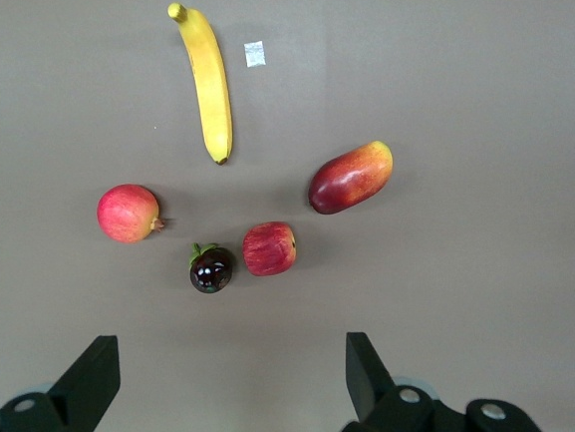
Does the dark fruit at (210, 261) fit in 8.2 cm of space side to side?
Yep.
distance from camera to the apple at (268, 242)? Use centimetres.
49.5 cm.
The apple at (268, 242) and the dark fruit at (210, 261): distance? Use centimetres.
8.5 cm.
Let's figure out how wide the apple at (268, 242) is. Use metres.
0.071 m.
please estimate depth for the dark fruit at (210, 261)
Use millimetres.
518 mm.
